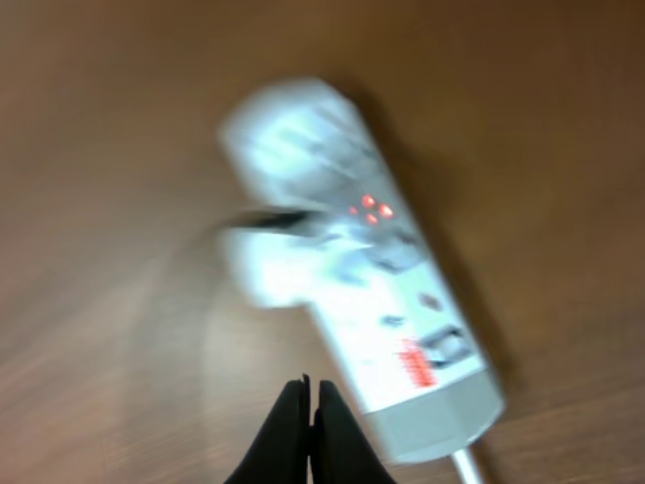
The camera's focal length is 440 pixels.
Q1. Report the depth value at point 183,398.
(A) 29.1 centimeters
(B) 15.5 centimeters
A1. A

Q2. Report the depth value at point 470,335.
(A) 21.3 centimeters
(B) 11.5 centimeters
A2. A

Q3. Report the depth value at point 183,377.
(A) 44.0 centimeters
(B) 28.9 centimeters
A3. B

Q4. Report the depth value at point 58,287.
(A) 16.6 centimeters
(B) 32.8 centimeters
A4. B

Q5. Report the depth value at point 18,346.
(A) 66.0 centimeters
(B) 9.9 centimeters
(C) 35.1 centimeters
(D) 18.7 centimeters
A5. C

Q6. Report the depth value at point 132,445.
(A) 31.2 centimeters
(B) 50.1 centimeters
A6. A

